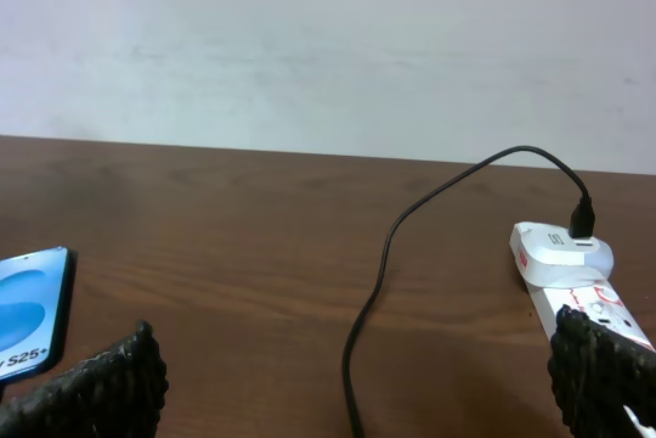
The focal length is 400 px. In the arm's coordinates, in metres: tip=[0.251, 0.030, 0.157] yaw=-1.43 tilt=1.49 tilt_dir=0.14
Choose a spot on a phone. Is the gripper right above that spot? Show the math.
Phone: pixel (17, 303)
Where the gripper would land: below the image
Error right in the image ≈ -0.277 m
Error up in the image ≈ 0.185 m
Image right, in the arm's axes = (cos(yaw), sin(yaw)) = (cos(-1.43), sin(-1.43)) = (0.140, -0.990)
Image up, in the arm's axes = (-sin(yaw), cos(yaw)) = (0.990, 0.140)
Move = error right × image right + error up × image up = -0.277 × (0.140, -0.990) + 0.185 × (0.990, 0.140) = (0.144, 0.300) m
Target = tip + move = (0.251, 0.030) + (0.144, 0.300) = (0.395, 0.330) m
Length of the move = √(0.144² + 0.300²) = 0.333 m
Lined up (within 0.02 m)? 0.333 ≥ 0.02, so no
